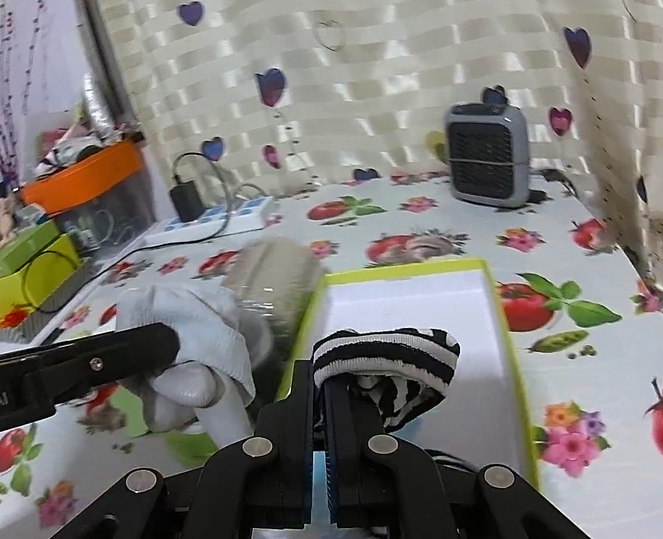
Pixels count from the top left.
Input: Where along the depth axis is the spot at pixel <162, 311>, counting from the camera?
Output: Approx. 147 millimetres.
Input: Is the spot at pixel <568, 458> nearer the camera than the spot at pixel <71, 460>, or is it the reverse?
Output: The spot at pixel <568, 458>.
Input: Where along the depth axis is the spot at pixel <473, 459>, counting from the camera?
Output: Approx. 192 millimetres.
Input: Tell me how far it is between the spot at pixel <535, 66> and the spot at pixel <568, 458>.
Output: Approx. 545 millimetres.
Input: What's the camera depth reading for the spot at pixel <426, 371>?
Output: Approx. 119 millimetres.
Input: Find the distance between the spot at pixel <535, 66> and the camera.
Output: Approx. 457 millimetres.
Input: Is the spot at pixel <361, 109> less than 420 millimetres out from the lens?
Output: No.
